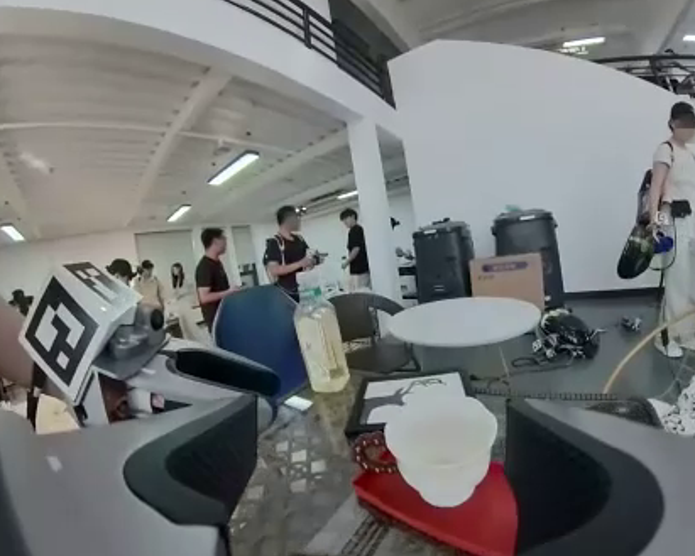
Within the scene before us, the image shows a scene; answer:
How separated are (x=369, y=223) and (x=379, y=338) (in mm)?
1512

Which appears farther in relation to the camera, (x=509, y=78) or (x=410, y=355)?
(x=509, y=78)

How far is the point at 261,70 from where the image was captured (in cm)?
158.6

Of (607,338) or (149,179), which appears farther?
(149,179)

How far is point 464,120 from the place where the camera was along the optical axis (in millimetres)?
2657

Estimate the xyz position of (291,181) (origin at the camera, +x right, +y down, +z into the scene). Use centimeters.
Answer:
(-117.1, -197.4, 508.3)

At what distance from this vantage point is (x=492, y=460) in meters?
0.22

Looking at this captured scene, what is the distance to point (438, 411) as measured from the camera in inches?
9.74

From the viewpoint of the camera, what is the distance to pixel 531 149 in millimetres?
2278

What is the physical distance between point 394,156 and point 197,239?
17.064ft

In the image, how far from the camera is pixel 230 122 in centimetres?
253.1

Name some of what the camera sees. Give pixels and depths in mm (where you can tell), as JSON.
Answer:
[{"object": "cup", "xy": [440, 448], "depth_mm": 204}, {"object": "tray", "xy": [464, 519]}]

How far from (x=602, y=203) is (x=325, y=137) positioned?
3607 millimetres

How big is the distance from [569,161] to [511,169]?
0.68 meters

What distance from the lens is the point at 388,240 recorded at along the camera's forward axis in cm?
268.1

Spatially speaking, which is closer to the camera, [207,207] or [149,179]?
[149,179]

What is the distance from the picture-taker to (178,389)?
15.7 centimetres

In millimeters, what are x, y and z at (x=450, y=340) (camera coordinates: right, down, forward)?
(254, 157, 591)
